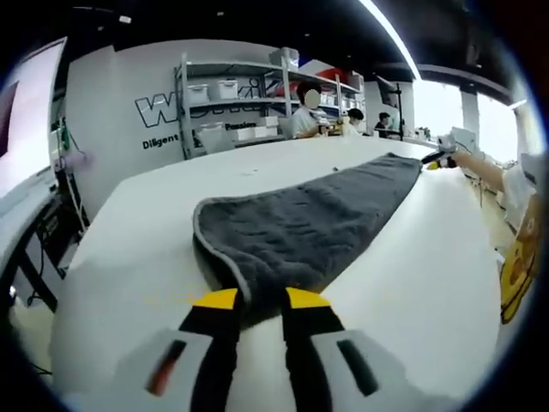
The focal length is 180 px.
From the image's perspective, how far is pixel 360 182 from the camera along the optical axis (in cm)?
33.1

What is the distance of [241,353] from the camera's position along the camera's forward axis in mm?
92

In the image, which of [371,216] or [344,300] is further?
[371,216]

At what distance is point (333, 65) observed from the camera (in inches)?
141.49

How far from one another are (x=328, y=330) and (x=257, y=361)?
0.06 metres

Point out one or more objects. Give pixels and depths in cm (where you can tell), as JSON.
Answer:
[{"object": "white bench", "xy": [129, 249], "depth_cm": 20.4}, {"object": "back wall", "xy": [120, 94]}, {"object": "shelf rack", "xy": [232, 103]}, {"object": "towel", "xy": [313, 227], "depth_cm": 21.2}]

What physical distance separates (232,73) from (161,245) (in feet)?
9.55

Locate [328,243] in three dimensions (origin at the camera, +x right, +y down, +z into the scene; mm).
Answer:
(63, 38, 178)

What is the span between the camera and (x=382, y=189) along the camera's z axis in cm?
28.8

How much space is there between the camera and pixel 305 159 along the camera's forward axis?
1.971ft

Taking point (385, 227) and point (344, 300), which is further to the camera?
point (385, 227)

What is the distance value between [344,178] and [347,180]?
1.6 cm

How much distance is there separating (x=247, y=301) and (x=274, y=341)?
0.04 meters

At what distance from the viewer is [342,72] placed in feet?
12.60

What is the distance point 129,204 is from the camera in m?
0.38

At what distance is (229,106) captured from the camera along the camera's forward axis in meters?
2.49

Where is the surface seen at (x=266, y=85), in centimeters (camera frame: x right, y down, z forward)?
(-3.6, -215.8, 269.0)
